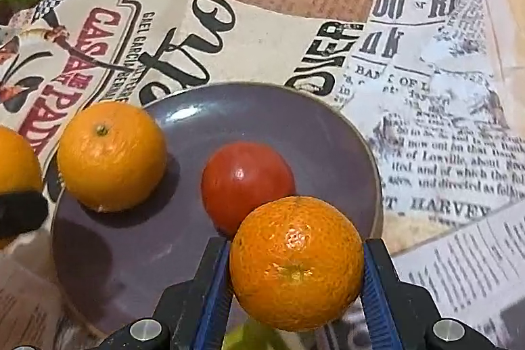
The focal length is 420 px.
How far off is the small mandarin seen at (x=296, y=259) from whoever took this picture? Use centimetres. 9.8 centimetres
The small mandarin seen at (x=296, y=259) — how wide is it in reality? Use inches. 1.4 inches
